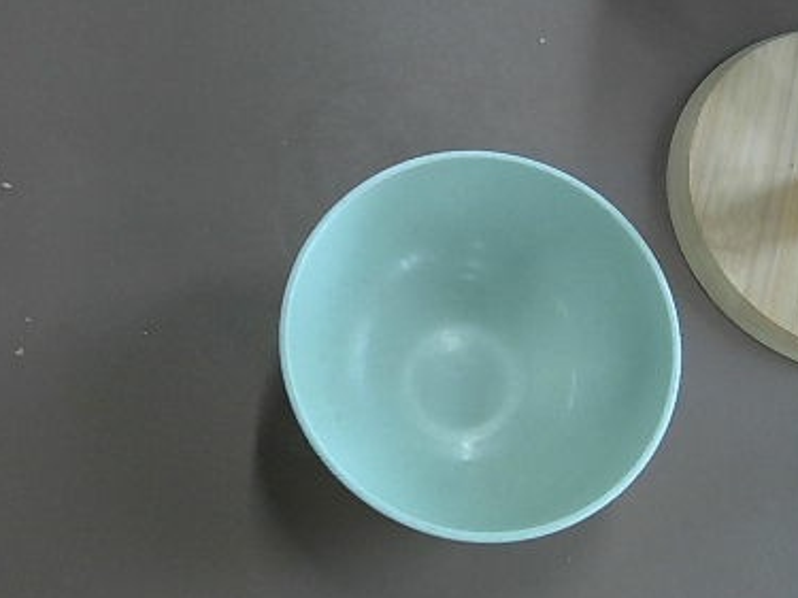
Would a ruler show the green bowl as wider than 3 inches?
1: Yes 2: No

1

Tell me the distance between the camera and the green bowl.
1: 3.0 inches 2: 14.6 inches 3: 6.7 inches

2

